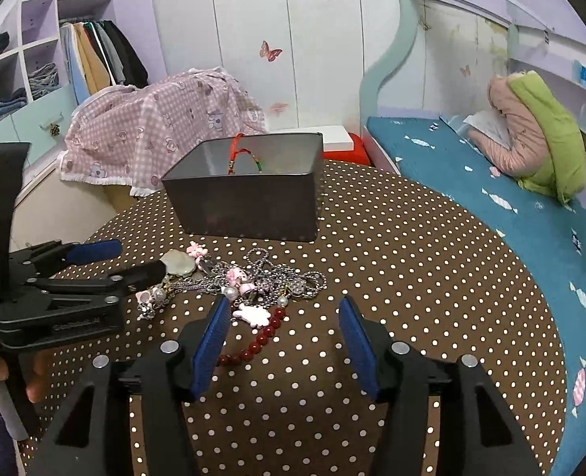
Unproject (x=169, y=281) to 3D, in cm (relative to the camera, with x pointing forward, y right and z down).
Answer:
(19.7, -10.9, 3.8)

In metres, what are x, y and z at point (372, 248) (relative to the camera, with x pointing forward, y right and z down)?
(0.206, 0.069, 0.009)

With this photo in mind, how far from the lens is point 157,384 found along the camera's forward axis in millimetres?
54

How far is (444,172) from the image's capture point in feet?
2.692

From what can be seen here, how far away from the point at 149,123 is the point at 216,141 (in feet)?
1.792

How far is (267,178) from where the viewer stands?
18.2cm

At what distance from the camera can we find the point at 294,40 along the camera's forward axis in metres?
1.017

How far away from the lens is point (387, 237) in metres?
0.214

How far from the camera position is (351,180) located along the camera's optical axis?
0.288 meters

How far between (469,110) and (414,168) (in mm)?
965

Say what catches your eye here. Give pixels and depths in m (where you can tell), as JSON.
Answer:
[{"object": "tangled chains", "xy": [268, 276]}, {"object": "pale jade pendant", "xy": [181, 263], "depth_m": 0.205}]

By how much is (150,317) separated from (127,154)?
0.816m

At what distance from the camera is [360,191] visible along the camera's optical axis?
0.885ft

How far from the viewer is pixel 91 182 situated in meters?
0.718

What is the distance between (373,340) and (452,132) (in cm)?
152.1

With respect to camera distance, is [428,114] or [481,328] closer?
[481,328]

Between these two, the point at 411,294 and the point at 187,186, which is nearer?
the point at 411,294

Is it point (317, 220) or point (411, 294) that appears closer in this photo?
point (411, 294)
